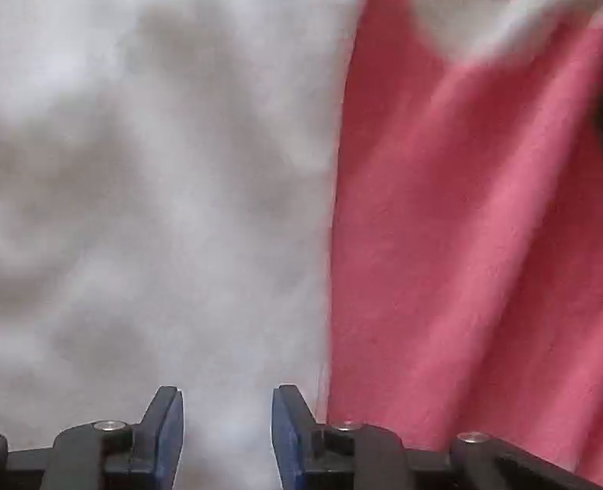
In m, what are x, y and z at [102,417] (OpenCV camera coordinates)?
(-0.060, 0.052, 0.162)

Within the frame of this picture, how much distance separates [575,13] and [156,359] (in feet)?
0.735

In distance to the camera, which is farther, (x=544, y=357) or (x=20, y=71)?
(x=20, y=71)

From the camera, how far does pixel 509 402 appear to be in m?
0.165

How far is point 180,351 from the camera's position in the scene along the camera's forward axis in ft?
0.548

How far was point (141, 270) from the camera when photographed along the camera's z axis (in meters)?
0.179

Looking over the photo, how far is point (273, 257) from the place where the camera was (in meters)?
0.181

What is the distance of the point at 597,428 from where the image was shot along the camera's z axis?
0.526 ft

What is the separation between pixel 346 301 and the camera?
0.584 feet

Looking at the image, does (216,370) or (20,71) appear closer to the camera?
(216,370)

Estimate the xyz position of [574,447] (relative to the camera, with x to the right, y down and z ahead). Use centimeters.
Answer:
(8.6, 6.1, 15.6)

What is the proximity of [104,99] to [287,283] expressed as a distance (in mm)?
104

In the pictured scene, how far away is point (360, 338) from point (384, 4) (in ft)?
0.470

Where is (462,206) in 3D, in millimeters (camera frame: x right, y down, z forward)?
(55, -13, 191)

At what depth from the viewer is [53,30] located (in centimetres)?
22.3

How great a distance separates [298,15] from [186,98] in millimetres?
59

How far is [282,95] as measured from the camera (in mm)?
208

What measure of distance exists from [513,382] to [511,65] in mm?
124

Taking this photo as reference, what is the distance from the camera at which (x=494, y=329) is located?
0.567 feet

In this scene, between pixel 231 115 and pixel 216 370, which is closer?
pixel 216 370

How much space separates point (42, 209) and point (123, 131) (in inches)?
1.64
